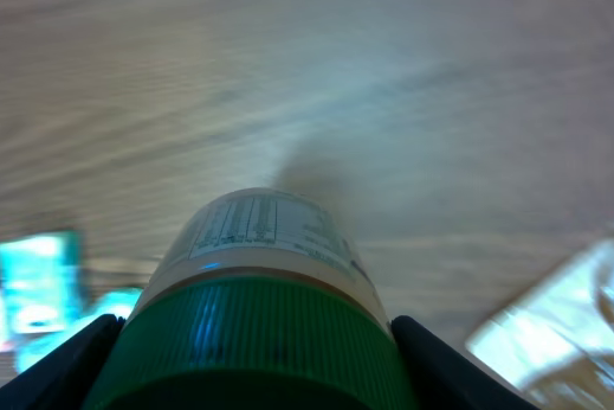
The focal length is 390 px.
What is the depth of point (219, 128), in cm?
29.1
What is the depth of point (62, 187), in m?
0.315
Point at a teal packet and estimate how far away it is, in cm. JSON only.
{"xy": [38, 257], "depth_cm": 28.9}
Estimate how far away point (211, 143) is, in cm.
29.3
